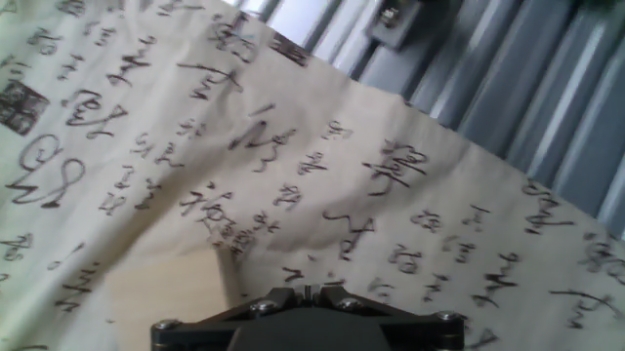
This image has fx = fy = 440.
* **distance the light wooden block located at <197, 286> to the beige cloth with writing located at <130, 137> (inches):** 4.8
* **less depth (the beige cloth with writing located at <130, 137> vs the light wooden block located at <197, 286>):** light wooden block
